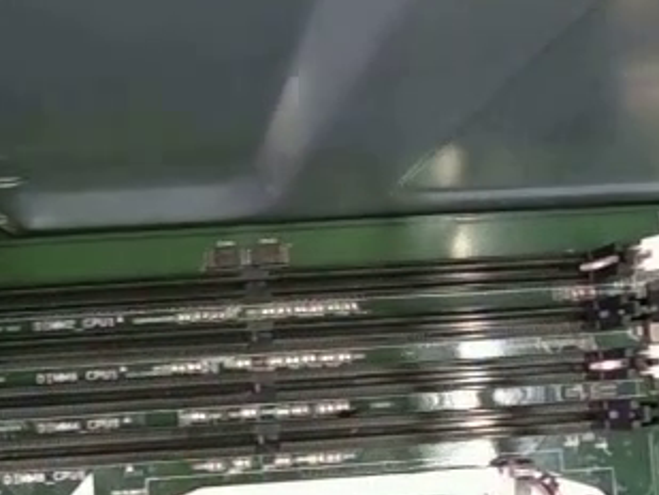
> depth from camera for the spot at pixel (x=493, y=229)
approx. 18.5 centimetres
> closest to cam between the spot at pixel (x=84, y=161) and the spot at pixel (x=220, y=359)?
the spot at pixel (x=84, y=161)
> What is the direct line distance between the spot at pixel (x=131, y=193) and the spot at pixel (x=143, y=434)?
approx. 4.7 centimetres
